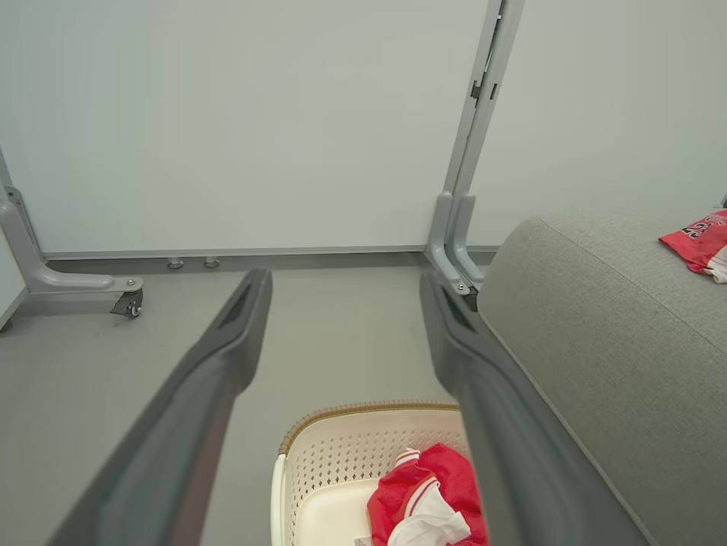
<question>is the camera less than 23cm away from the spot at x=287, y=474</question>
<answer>No</answer>
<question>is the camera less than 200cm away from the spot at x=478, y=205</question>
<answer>Yes</answer>
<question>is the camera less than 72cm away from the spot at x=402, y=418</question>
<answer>Yes</answer>
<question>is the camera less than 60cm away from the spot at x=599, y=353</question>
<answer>Yes</answer>
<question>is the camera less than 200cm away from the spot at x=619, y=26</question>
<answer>Yes</answer>
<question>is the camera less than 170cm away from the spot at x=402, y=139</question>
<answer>Yes</answer>
